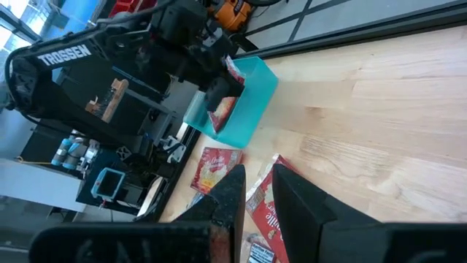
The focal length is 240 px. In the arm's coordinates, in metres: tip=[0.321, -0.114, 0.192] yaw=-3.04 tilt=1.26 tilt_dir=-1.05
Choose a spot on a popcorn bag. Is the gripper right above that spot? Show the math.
Popcorn bag: pixel (220, 160)
Where the gripper would land: (426, 246)
Gap right in the picture: about -0.290 m
Gap up in the picture: about 0.229 m
Picture right, in the arm's axes = (cos(yaw), sin(yaw)) = (cos(-3.04), sin(-3.04)) = (-0.995, -0.101)
Picture up, in the arm's axes = (-sin(yaw), cos(yaw)) = (0.101, -0.995)
Move = gap right * picture right + gap up * picture up = -0.290 * (-0.995, -0.101) + 0.229 * (0.101, -0.995) = (0.312, -0.199) m
Target = tip + move = (0.321, -0.114) + (0.312, -0.199) = (0.633, -0.313) m
Length of the move = sqrt(0.312^2 + (-0.199)^2) = 0.370 m
Lined up (within 0.02 m)? 0.370 >= 0.02, so no
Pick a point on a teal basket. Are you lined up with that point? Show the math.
Teal basket: pixel (234, 135)
Where the gripper would land: (426, 246)
Gap right in the picture: about -0.210 m
Gap up in the picture: about 0.235 m
Picture right, in the arm's axes = (cos(yaw), sin(yaw)) = (cos(-3.04), sin(-3.04)) = (-0.995, -0.101)
Picture up, in the arm's axes = (-sin(yaw), cos(yaw)) = (0.101, -0.995)
Move = gap right * picture right + gap up * picture up = -0.210 * (-0.995, -0.101) + 0.235 * (0.101, -0.995) = (0.233, -0.213) m
Target = tip + move = (0.321, -0.114) + (0.233, -0.213) = (0.554, -0.327) m
Length of the move = sqrt(0.233^2 + (-0.213)^2) = 0.316 m
Lined up (within 0.02 m)? 0.316 >= 0.02, so no
